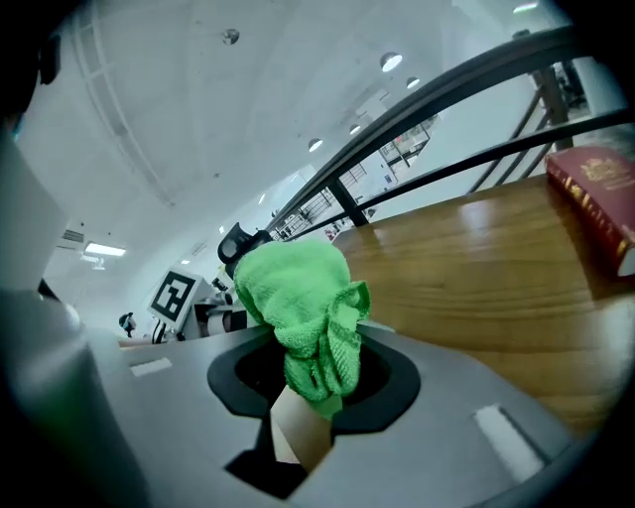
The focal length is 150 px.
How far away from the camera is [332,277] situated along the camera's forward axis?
3.77 inches

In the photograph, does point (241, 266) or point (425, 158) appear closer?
point (241, 266)

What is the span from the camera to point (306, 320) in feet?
0.26

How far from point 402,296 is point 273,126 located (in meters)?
4.81

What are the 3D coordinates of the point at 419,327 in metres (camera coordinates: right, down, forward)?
(0.137, 0.109, 0.167)

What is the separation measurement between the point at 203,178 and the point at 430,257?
4.52 m

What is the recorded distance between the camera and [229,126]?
8.072 ft

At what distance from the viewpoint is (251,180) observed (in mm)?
4003

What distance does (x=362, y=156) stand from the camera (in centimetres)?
45.4

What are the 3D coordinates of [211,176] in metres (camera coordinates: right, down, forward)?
(-2.747, -1.846, 3.151)

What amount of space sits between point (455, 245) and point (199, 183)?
4.55 m

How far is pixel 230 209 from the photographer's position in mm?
4038

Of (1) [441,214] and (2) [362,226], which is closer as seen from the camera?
(1) [441,214]

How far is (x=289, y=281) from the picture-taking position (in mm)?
82

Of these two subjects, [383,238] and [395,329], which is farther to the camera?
[383,238]

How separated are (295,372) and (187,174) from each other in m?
4.36

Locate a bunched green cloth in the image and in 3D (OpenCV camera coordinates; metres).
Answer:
(298,299), at (-0.011, 0.028, 0.079)

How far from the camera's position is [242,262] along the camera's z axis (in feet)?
0.31
